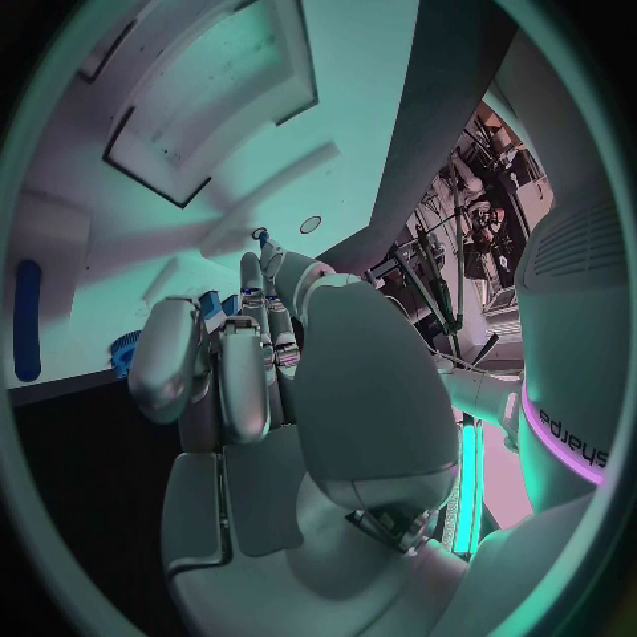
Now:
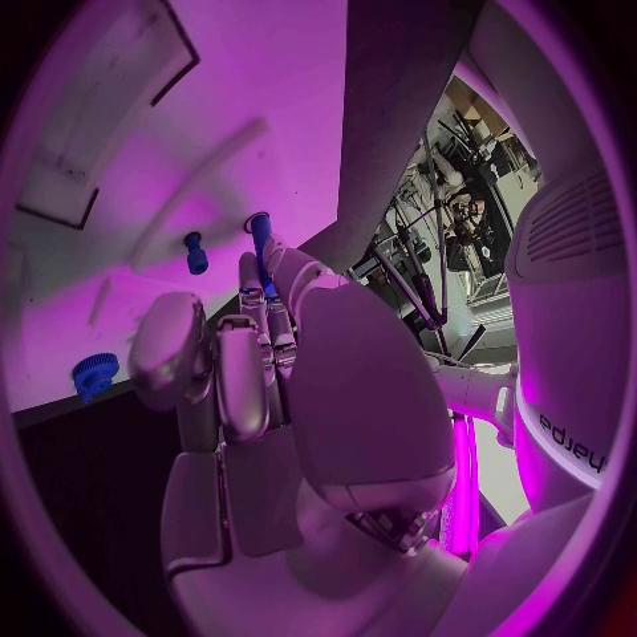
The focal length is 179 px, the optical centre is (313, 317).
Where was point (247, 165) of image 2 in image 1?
[316, 178]
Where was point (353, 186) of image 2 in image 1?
[387, 197]
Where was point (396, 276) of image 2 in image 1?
[414, 280]
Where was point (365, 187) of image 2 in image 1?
[396, 198]
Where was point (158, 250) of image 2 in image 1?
[230, 238]
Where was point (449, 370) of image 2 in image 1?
[461, 373]
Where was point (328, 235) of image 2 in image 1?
[359, 237]
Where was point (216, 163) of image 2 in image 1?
[295, 175]
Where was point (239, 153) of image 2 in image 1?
[313, 169]
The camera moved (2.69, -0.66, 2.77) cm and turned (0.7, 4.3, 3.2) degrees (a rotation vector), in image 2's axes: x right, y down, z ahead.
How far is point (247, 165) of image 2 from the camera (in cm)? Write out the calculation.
In image 1: (316, 178)
Lens distortion: too large to triangulate
Estimated depth ≈ 8.4 cm
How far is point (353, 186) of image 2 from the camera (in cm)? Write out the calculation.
In image 1: (387, 197)
Lens distortion: too large to triangulate
Estimated depth ≈ 18.2 cm
